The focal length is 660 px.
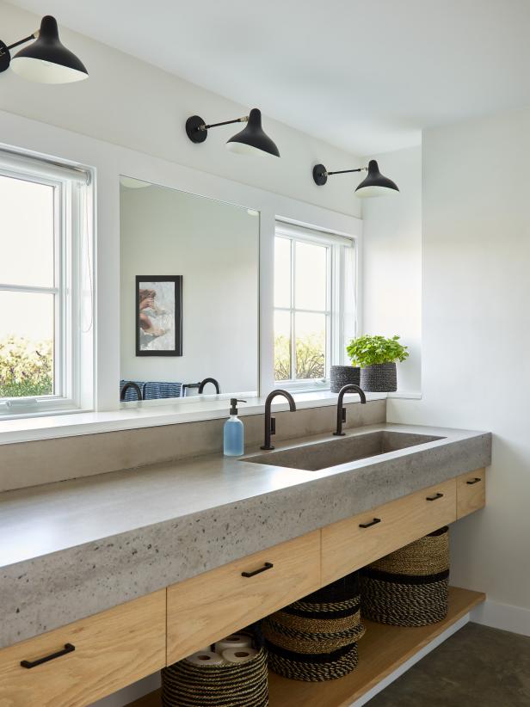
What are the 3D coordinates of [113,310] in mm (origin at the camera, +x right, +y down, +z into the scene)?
(-569, -163, 2461)

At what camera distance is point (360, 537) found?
228cm

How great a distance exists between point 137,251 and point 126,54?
739 mm

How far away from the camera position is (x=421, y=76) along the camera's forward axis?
275 centimetres

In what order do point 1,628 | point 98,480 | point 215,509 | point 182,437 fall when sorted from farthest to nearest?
point 182,437 > point 98,480 > point 215,509 > point 1,628

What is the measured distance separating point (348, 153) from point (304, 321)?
102 cm

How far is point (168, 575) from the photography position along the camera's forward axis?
1569 millimetres

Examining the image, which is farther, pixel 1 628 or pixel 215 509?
pixel 215 509

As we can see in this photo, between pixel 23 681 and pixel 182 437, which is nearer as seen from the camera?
pixel 23 681

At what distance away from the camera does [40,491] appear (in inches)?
74.2

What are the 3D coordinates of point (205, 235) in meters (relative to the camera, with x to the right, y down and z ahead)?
(-0.26, -0.51, 2.86)

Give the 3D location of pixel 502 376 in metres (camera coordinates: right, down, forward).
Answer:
(1.16, 0.11, 3.20)

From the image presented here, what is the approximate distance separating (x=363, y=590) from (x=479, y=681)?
61 cm

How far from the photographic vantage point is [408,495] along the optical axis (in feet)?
8.46

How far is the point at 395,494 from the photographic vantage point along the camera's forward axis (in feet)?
8.04

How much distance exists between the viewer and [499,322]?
3207mm

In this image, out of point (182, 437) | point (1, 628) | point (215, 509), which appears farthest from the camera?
point (182, 437)

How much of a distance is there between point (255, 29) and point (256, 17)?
0.08 meters

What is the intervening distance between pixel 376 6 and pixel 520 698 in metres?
2.60

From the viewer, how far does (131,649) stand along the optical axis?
1.50 m

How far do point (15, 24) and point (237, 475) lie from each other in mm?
1635

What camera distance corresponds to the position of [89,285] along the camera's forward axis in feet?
7.92

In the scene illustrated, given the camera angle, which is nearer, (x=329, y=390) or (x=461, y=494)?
(x=461, y=494)
